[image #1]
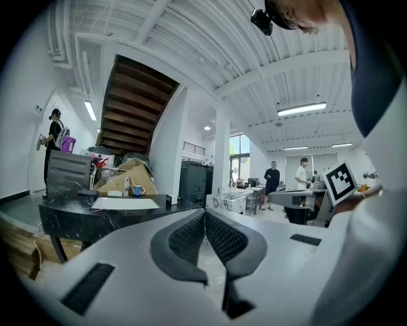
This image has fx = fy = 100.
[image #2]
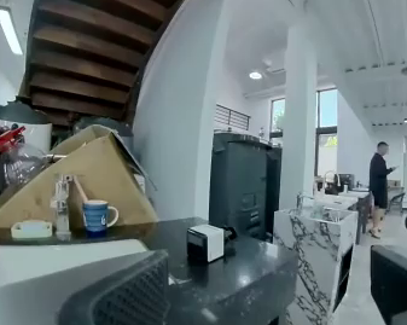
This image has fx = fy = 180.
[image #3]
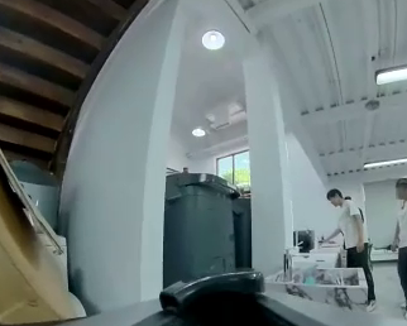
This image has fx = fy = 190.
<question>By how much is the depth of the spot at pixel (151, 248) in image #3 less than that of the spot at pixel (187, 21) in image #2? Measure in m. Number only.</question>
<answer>0.92</answer>
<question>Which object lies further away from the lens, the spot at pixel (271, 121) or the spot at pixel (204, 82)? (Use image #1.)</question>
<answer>spot at pixel (271, 121)</answer>
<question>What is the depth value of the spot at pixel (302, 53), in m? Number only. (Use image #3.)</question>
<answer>1.87</answer>
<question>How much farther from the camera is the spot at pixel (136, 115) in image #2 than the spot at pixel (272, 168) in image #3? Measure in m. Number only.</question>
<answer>1.19</answer>
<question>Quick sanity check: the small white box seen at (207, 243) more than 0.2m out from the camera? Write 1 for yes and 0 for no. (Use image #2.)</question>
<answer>1</answer>
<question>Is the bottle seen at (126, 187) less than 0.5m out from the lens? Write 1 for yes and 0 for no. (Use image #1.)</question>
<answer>0</answer>
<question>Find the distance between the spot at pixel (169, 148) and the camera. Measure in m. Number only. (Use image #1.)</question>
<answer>1.55</answer>
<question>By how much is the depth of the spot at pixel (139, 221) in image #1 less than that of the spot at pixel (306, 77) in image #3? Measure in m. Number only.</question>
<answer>1.78</answer>
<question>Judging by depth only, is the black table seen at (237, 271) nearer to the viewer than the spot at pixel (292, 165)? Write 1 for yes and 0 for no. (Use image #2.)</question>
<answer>1</answer>
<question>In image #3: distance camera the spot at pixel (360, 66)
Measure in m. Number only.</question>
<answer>1.82</answer>
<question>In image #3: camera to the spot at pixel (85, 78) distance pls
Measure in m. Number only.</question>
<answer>1.48</answer>
